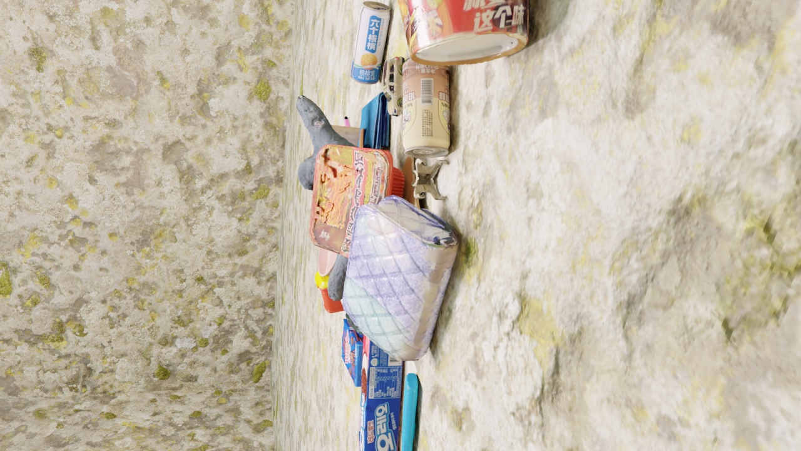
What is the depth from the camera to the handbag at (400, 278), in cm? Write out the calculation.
Opposite edges: (426, 210), (383, 351)
Real size across the line of sight ≈ 18.7 cm
Size in pixels = √((426 − 383)² + (351 − 210)²) = 147 px
Focal length ≈ 570 px
Depth = focal length × real size ÷ size in pixels = 570 × 18.7 ÷ 147 = 72.5 cm
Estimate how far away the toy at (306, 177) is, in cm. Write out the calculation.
Opposite edges: (325, 116), (331, 299)
Real size across the line of sight ≈ 31.2 cm
Size in pixels = √((331 − 325)² + (299 − 116)²) = 183 px
Depth = focal length × real size ÷ size in pixels = 570 × 31.2 ÷ 183 = 97.2 cm
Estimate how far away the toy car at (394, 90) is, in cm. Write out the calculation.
Opposite edges: (395, 56), (393, 116)
Real size across the line of sight ≈ 9.3 cm
Size in pixels = √((395 − 393)² + (116 − 56)²) = 60 px
Depth = focal length × real size ÷ size in pixels = 570 × 9.3 ÷ 60 = 88.3 cm
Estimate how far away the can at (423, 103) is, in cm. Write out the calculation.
Opposite edges: (426, 65), (425, 158)
Real size across the line of sight ≈ 11.6 cm
Size in pixels = √((426 − 425)² + (158 − 65)²) = 93 px
Depth = focal length × real size ÷ size in pixels = 570 × 11.6 ÷ 93 = 71.1 cm
